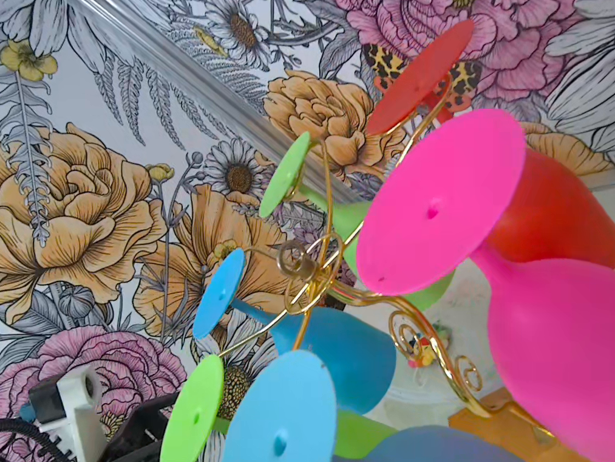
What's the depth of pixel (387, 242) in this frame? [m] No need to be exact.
about 0.16m
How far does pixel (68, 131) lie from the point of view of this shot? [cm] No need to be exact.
about 71cm
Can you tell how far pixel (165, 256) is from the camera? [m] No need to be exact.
about 0.75m
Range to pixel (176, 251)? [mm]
about 762mm
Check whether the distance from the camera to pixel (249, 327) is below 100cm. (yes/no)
yes
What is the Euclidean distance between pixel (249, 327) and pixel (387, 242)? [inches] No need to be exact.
about 27in
